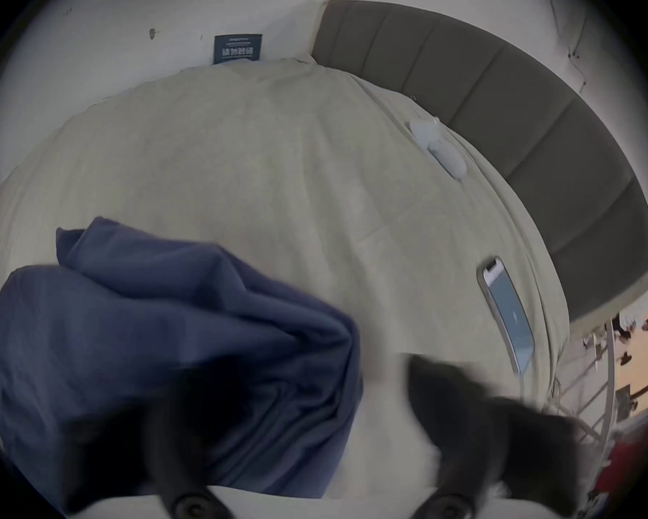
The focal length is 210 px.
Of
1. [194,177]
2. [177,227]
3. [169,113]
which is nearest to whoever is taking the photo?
[177,227]

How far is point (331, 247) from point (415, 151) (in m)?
0.22

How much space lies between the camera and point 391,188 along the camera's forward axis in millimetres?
188

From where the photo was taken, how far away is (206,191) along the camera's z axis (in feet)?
0.44

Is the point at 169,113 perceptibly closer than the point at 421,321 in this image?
No

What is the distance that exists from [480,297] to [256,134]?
0.909ft

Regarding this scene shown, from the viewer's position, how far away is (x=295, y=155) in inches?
6.83

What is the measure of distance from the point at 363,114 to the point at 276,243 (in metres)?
0.27

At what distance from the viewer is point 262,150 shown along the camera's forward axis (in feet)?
0.55

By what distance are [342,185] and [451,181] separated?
0.632 ft

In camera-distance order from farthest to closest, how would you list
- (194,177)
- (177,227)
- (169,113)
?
1. (169,113)
2. (194,177)
3. (177,227)

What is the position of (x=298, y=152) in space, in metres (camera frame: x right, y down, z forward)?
(-0.024, -0.100, 0.176)

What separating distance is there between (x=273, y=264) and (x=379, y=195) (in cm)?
11.6

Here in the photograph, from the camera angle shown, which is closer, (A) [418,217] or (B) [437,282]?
(B) [437,282]

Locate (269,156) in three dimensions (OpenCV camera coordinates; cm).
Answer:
(-4.8, -9.1, 16.5)

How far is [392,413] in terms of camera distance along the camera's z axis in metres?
0.10

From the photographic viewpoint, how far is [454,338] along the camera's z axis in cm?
13.5

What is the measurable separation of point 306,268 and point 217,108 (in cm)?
24.8

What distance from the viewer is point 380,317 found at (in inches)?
4.94

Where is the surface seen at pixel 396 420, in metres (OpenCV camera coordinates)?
(0.044, 0.096, 0.095)

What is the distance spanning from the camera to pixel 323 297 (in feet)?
0.40

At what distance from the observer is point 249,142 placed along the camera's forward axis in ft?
0.56

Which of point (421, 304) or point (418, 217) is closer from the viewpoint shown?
point (421, 304)
